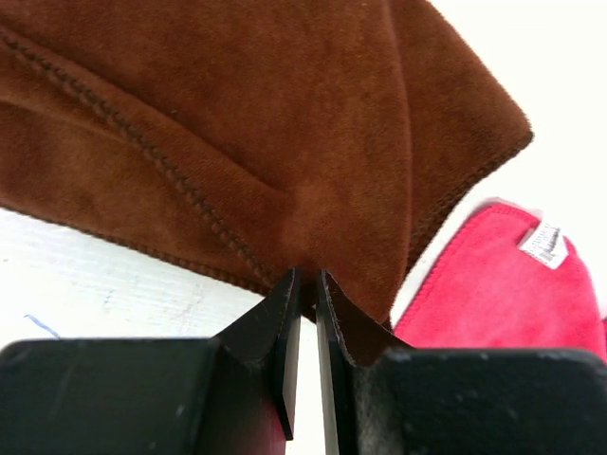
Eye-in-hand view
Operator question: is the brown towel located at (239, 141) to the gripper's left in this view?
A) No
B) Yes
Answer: B)
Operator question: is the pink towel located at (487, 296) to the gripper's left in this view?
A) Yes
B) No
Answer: B)
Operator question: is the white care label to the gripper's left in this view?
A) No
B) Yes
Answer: A)
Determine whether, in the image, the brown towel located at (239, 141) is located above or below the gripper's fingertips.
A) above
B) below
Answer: A)
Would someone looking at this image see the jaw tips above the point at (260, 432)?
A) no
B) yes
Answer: B)
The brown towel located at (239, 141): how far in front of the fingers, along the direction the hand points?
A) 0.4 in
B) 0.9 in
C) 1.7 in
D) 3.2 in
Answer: C)
